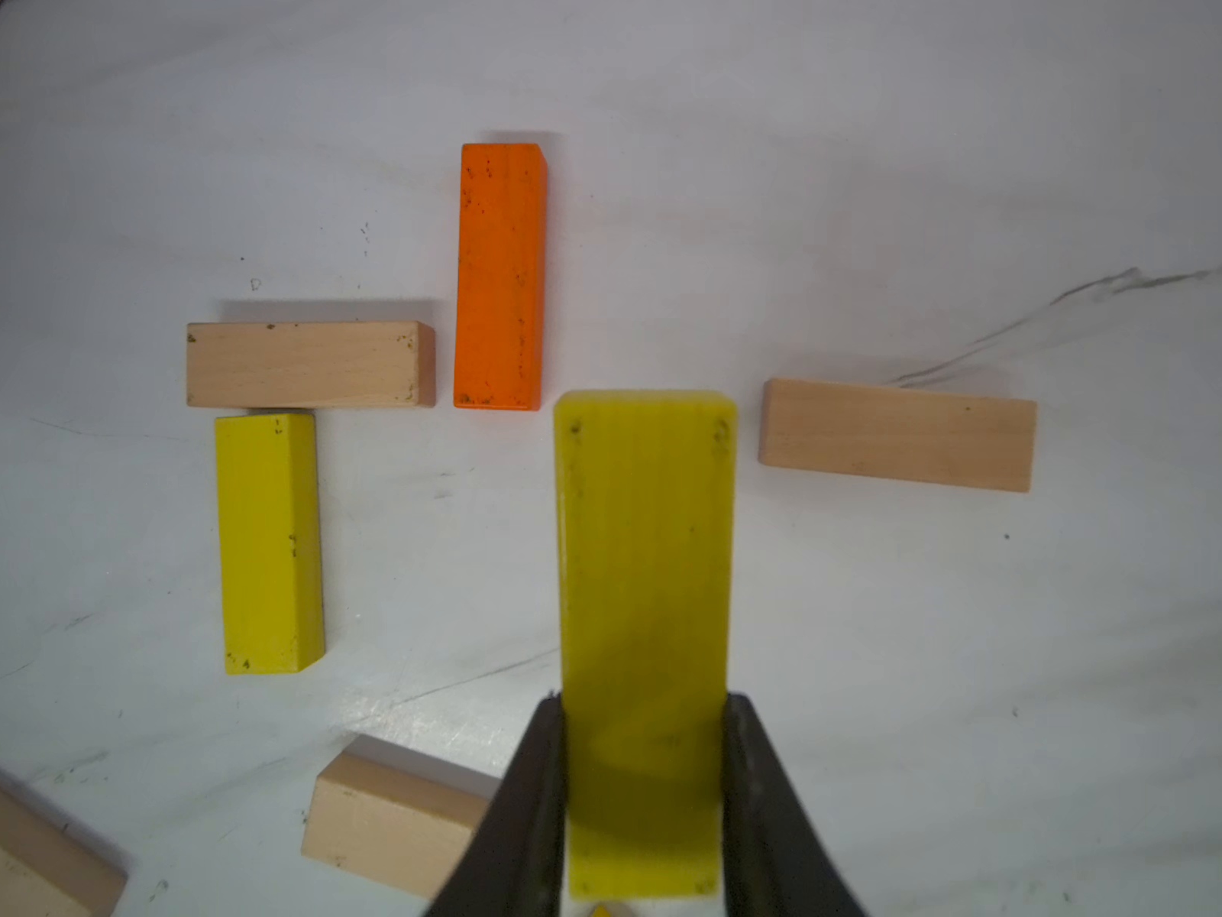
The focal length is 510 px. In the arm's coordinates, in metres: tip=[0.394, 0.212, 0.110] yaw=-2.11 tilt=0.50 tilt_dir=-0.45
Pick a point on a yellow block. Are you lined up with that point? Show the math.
Yellow block: at (643, 447)
Where the gripper would land: (642, 733)
Error right in the picture ≈ 0.001 m
Error up in the picture ≈ 0.049 m
Picture right, in the arm's axes = (cos(yaw), sin(yaw)) = (cos(-2.11), sin(-2.11)) = (-0.513, -0.858)
Picture up, in the arm's axes = (-sin(yaw), cos(yaw)) = (0.858, -0.513)
Move = error right × picture right + error up × picture up = 0.001 × (-0.513, -0.858) + 0.049 × (0.858, -0.513) = (0.042, -0.026) m
Target = tip + move = (0.394, 0.212) + (0.042, -0.026) = (0.436, 0.186) m
Distance to move = √(0.042² + (-0.026)²) = 0.049 m
Lined up (within 0.02 m)? 0.049 ≥ 0.02, so no
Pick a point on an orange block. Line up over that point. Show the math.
Orange block: at (500, 231)
Where the gripper would land: (642, 733)
Error right in the picture ≈ -0.055 m
Error up in the picture ≈ 0.122 m
Picture right, in the arm's axes = (cos(yaw), sin(yaw)) = (cos(-2.11), sin(-2.11)) = (-0.513, -0.858)
Picture up, in the arm's axes = (-sin(yaw), cos(yaw)) = (0.858, -0.513)
Move = error right × picture right + error up × picture up = -0.055 × (-0.513, -0.858) + 0.122 × (0.858, -0.513) = (0.133, -0.015) m
Target = tip + move = (0.394, 0.212) + (0.133, -0.015) = (0.527, 0.197) m
Distance to move = √(0.133² + (-0.015)²) = 0.134 m
Lined up already (within 0.02 m)? 0.134 ≥ 0.02, so no
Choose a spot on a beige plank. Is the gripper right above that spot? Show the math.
Beige plank: at (872, 431)
Where the gripper would land: (642, 733)
Error right in the picture ≈ 0.075 m
Error up in the picture ≈ 0.056 m
Picture right, in the arm's axes = (cos(yaw), sin(yaw)) = (cos(-2.11), sin(-2.11)) = (-0.513, -0.858)
Picture up, in the arm's axes = (-sin(yaw), cos(yaw)) = (0.858, -0.513)
Move = error right × picture right + error up × picture up = 0.075 × (-0.513, -0.858) + 0.056 × (0.858, -0.513) = (0.010, -0.093) m
Target = tip + move = (0.394, 0.212) + (0.010, -0.093) = (0.404, 0.119) m
Distance to move = √(0.010² + (-0.093)²) = 0.094 m
Lined up (within 0.02 m)? 0.094 ≥ 0.02, so no
